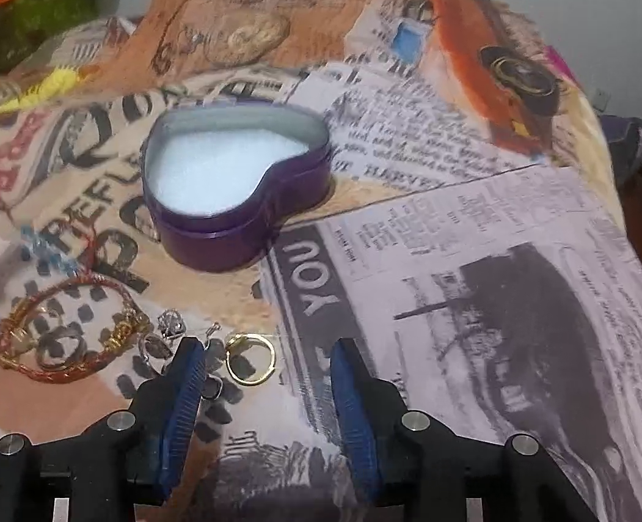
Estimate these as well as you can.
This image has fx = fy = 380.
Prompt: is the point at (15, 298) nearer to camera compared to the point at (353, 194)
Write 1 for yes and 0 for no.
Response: 1

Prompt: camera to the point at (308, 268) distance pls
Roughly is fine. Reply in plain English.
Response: The camera is 17 cm from the point at (308, 268).

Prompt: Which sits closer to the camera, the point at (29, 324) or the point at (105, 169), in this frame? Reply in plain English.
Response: That's the point at (29, 324).

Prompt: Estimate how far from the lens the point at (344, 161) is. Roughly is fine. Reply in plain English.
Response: About 22 cm.

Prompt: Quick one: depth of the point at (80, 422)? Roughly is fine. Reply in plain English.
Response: Roughly 10 cm from the viewpoint.

